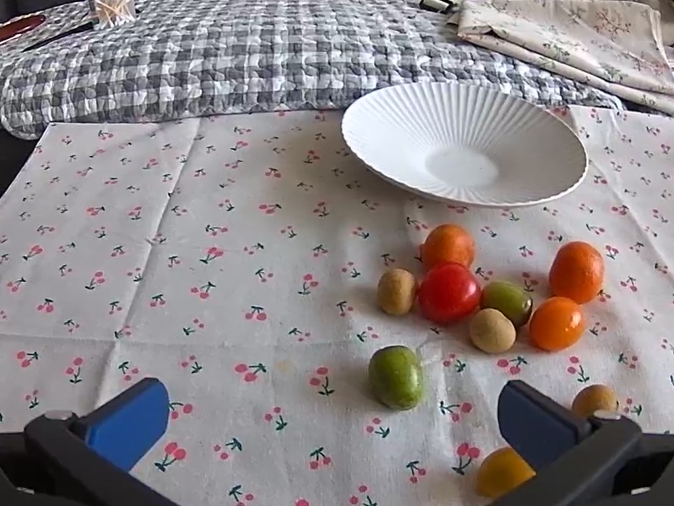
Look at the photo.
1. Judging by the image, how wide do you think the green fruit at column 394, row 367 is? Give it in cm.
Around 2.8 centimeters across.
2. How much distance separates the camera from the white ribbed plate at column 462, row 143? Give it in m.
Somewhere near 0.467 meters.
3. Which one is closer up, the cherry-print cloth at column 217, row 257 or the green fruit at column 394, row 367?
Going with the green fruit.
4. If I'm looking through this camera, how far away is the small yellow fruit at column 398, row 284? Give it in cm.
30.8 centimeters.
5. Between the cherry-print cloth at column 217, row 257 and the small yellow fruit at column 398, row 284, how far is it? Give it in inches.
Around 5.4 inches, point to point.
